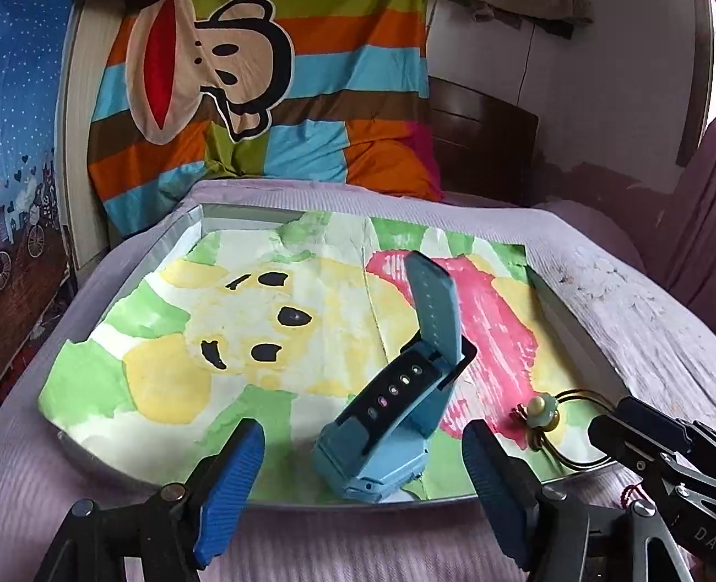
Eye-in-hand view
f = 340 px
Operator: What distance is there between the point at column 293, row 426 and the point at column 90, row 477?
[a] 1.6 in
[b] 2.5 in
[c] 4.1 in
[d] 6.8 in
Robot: [c] 4.1 in
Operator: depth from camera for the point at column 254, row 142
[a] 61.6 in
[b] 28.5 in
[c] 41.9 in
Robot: [c] 41.9 in
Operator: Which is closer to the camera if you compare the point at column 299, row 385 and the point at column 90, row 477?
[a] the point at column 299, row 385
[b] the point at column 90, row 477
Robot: [b] the point at column 90, row 477
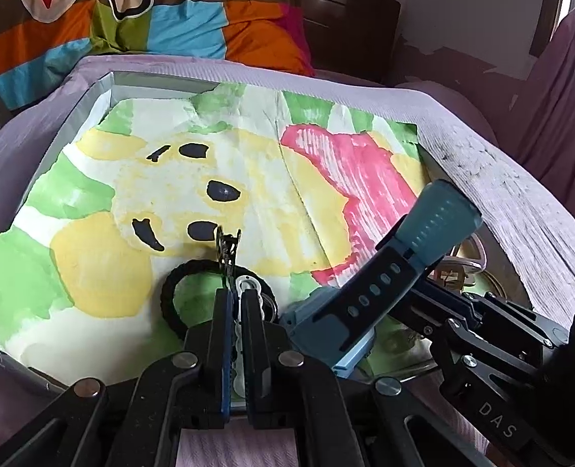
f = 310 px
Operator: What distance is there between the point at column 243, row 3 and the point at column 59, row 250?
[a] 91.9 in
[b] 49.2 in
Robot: [b] 49.2 in
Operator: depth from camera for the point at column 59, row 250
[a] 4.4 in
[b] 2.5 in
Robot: [a] 4.4 in
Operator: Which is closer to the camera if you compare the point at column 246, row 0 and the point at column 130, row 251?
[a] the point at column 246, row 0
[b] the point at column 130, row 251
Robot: [b] the point at column 130, row 251
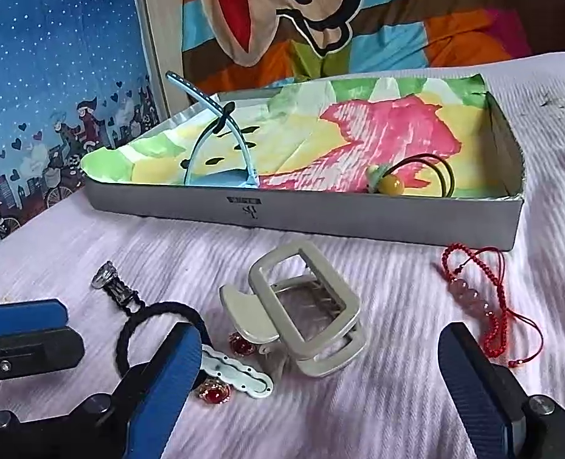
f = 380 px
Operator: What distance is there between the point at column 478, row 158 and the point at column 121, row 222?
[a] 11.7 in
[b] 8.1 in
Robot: [a] 11.7 in
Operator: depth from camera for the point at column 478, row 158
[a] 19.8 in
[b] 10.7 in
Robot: [b] 10.7 in
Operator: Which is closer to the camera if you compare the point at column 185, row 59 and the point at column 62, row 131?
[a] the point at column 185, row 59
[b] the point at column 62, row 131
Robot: [b] the point at column 62, row 131
